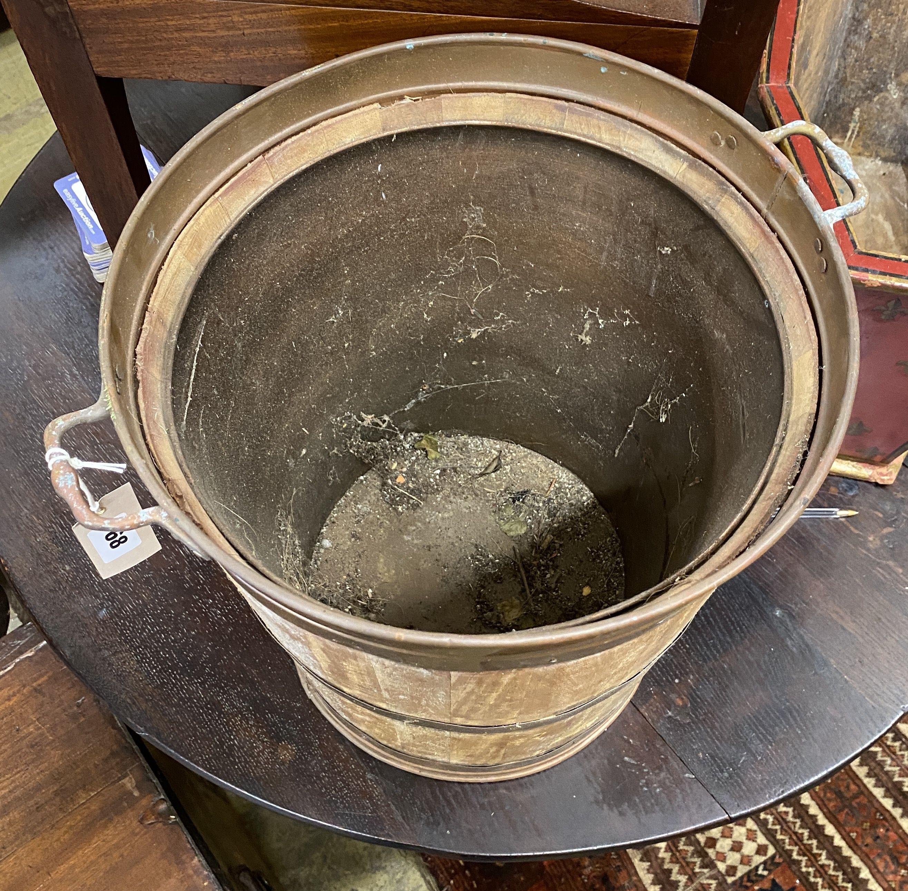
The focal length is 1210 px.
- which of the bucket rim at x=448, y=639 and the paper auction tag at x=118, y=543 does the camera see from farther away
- My answer is the paper auction tag.
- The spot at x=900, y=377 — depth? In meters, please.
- It's 0.750 meters away.
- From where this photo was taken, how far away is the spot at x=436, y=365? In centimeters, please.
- Depth: 87.2 centimeters.
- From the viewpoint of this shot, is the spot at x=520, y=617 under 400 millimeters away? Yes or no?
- no
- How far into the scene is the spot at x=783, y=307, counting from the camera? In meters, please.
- I'd estimate 0.636 meters.
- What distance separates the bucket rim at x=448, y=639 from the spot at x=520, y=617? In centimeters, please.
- Around 31.2 centimeters.
